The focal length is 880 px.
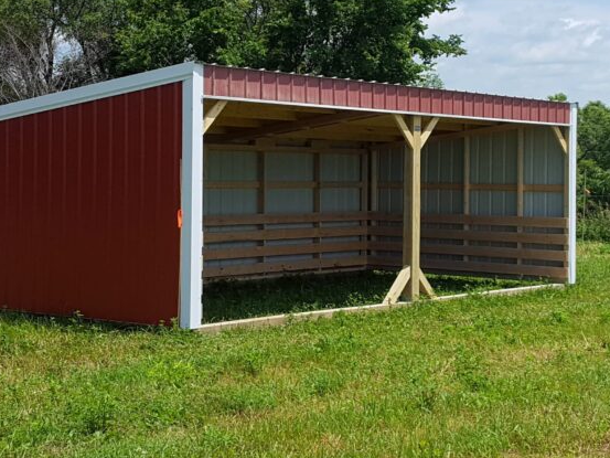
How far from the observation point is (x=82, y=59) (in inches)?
1323

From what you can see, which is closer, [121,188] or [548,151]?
[121,188]

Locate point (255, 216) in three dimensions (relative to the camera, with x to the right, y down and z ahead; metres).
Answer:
(-0.78, -0.19, 13.75)

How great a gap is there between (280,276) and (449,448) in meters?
9.30

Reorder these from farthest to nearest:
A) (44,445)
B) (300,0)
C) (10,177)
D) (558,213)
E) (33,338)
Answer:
(300,0) → (558,213) → (10,177) → (33,338) → (44,445)

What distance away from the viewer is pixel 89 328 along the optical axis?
8.98 meters

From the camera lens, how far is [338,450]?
4858 mm

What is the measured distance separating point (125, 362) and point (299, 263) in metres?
7.44

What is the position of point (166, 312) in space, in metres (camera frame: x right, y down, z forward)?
(-1.40, 0.84, 8.80)

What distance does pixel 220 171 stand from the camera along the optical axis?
1350 cm

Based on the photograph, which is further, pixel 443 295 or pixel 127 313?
pixel 443 295

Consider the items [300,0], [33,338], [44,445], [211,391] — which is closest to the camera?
[44,445]

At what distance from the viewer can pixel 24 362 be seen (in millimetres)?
7262

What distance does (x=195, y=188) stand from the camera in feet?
28.2

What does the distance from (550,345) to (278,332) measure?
2.57 m

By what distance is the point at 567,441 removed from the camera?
5.17m

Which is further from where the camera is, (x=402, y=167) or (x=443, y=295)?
(x=402, y=167)

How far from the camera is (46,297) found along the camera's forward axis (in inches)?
399

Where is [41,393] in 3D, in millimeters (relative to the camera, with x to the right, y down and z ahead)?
(-1853, 1157, 6125)

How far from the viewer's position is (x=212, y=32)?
30.4 meters

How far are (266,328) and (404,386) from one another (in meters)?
2.95

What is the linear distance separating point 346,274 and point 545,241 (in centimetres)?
343

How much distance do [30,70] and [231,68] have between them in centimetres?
2649
